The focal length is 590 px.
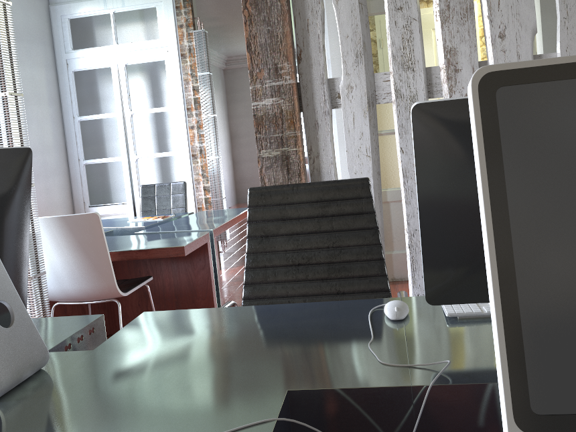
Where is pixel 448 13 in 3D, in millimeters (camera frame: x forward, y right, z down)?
(2150, 594, -751)

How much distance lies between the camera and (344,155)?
2.55m

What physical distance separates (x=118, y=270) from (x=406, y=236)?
2271 millimetres

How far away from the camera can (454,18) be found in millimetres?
2149

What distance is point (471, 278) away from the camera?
46.6 inches

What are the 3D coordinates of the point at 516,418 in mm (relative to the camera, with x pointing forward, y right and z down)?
(524, 198, 175)

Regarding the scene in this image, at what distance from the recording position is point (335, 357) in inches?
46.8

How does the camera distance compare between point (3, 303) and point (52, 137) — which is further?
point (52, 137)

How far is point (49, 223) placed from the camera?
2947 millimetres

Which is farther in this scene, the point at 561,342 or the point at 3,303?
the point at 3,303

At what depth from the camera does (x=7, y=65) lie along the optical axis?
8.20 ft

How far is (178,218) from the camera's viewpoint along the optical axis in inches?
188

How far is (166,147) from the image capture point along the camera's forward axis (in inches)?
239

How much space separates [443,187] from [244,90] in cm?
1130

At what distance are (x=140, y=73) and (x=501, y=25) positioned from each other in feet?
15.0

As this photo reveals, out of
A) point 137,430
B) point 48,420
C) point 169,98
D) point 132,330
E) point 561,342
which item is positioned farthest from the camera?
point 169,98

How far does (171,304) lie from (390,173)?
1930 mm

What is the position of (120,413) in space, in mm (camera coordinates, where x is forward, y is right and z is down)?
(1038, -285, 337)

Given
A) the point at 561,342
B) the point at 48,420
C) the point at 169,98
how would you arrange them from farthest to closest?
the point at 169,98 > the point at 48,420 > the point at 561,342

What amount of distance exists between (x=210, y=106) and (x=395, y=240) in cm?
218

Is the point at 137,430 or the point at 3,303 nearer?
the point at 137,430

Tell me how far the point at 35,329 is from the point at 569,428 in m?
1.09

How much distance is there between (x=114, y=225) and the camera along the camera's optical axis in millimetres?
4601
